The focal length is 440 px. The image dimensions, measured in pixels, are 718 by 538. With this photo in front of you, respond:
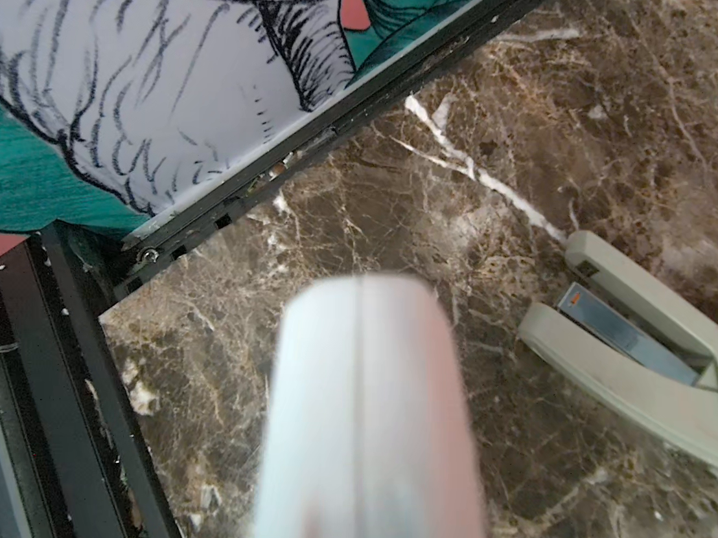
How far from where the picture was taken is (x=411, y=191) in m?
0.215

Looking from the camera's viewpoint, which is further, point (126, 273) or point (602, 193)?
point (126, 273)

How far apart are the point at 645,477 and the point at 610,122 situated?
5.83 inches

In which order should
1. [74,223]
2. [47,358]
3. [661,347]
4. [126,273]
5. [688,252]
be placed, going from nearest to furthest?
[661,347]
[688,252]
[47,358]
[74,223]
[126,273]

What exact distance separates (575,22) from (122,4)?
0.699ft

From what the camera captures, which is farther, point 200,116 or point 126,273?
point 126,273

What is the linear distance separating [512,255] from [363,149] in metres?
0.091

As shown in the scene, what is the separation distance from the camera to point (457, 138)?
0.707 feet

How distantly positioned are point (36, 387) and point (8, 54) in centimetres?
14.8

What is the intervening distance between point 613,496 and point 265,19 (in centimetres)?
25.1

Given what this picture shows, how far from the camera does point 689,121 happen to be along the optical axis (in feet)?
0.634

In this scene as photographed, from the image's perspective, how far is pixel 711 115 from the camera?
0.192 m

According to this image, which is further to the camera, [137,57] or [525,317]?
[137,57]

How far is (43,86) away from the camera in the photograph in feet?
0.613

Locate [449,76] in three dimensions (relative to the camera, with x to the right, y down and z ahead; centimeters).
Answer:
(4.9, -9.6, 22.3)

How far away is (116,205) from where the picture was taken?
0.269 metres

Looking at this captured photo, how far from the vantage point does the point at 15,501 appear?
22.1 centimetres

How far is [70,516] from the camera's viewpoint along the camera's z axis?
216mm

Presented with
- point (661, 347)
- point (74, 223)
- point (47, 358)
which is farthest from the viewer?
point (74, 223)

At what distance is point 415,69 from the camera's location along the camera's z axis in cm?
28.6

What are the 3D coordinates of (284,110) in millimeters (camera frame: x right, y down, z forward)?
(-46, -95, 275)

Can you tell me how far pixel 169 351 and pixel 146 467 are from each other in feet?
0.159

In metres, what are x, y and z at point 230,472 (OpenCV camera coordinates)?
(-0.056, 0.083, 0.205)
